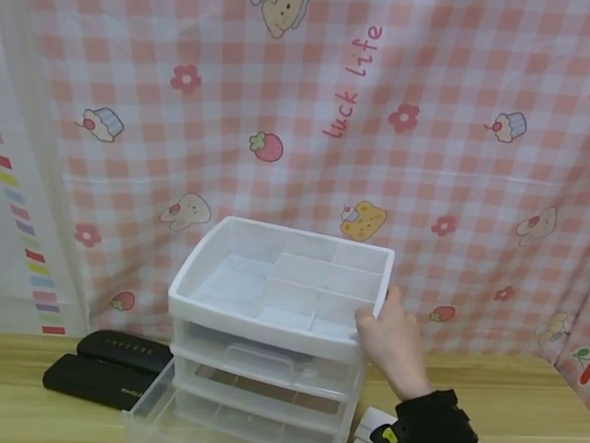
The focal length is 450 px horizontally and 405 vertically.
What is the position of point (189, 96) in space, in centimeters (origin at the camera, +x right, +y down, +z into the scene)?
(-11.8, -15.4, 51.4)

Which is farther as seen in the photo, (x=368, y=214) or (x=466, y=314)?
(x=466, y=314)

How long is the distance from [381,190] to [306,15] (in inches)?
10.26

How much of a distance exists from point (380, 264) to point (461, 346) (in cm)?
32.7

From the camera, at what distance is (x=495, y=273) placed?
67.6cm

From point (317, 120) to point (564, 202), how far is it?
1.217 feet

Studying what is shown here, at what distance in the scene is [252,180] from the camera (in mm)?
605

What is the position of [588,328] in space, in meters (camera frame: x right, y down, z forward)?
(0.465, 0.188, 0.701)

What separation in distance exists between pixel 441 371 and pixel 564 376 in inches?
8.20

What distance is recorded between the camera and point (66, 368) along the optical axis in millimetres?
621

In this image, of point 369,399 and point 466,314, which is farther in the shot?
point 466,314

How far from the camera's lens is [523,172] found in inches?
23.76

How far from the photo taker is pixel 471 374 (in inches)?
28.56

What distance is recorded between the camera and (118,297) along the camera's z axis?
26.98 inches

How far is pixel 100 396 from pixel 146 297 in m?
0.166

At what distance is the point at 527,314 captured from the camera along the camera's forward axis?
0.729 meters

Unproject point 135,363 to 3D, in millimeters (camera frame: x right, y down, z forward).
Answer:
(-235, 232, 644)

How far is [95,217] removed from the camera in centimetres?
56.7

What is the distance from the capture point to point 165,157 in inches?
21.45

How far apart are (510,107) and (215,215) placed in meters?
0.411
